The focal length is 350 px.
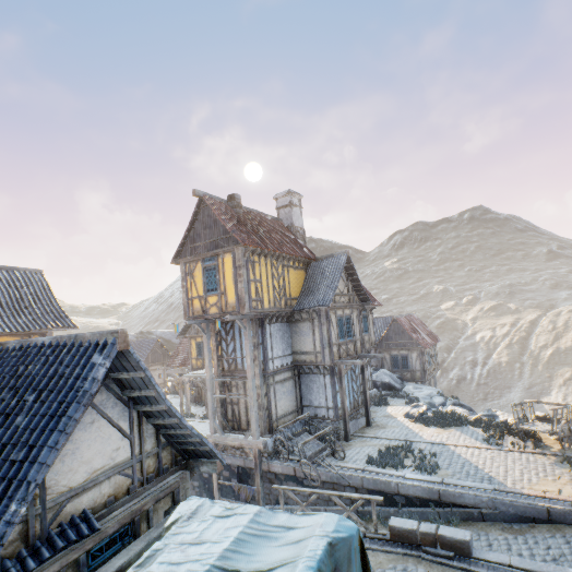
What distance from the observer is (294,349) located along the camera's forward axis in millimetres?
19118

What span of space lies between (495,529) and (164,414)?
36.5ft

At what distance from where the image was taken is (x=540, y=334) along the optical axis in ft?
179

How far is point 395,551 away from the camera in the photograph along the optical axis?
8933mm

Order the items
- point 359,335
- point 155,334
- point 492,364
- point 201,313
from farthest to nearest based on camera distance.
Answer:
point 155,334 → point 492,364 → point 359,335 → point 201,313

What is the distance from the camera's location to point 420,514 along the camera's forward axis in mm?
12240

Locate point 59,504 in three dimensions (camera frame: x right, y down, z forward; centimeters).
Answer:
(-333, 324, 513)

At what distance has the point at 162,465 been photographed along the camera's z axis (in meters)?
6.95

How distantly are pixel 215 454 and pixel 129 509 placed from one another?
6.05 feet

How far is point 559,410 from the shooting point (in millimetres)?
40263

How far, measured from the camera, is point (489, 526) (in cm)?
1084

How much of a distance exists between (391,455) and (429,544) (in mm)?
5869

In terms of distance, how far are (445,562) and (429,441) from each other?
28.1ft

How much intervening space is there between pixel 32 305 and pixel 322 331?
43.9ft

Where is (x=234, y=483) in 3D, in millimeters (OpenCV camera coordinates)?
(-2521, 9696, 16860)

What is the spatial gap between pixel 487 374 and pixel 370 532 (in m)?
49.6

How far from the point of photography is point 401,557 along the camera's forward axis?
28.9ft

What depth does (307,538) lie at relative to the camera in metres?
5.08

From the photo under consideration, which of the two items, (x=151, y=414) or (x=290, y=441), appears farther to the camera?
(x=290, y=441)

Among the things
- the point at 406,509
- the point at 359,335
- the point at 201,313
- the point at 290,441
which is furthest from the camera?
the point at 359,335

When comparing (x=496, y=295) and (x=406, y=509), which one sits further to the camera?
(x=496, y=295)

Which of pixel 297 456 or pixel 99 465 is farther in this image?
pixel 297 456

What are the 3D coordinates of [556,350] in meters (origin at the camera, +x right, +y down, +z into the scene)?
(39.35, 9.57, 49.50)
